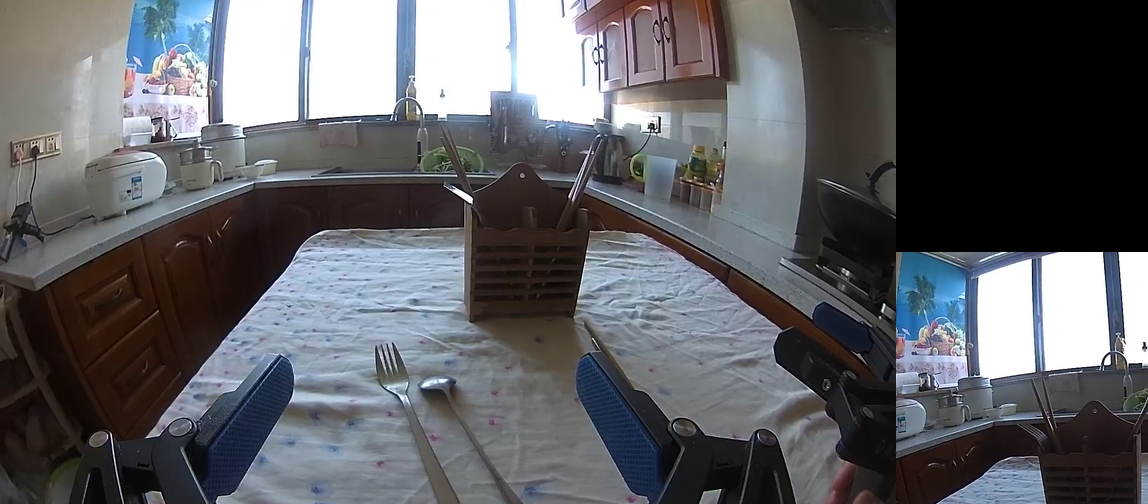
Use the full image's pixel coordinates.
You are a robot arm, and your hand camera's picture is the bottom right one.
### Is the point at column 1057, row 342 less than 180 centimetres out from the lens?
no

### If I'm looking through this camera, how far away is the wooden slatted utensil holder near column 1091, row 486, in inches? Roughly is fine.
~15 inches

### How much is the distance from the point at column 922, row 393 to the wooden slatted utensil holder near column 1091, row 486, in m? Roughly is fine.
~1.77 metres

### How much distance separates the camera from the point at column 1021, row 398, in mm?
~2309 millimetres

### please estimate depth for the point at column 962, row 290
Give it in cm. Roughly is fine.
~268 centimetres

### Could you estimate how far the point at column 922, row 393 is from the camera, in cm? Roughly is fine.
~195 centimetres

